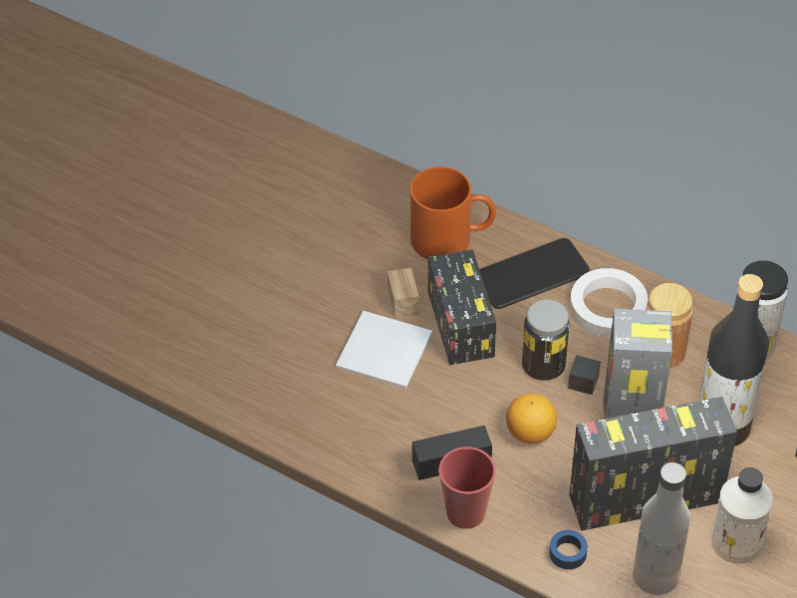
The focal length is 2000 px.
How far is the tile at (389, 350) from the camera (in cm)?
291.7
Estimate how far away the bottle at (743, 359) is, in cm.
255.2
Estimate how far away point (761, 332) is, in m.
2.56
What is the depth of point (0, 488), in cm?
350.5
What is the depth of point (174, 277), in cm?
291.3
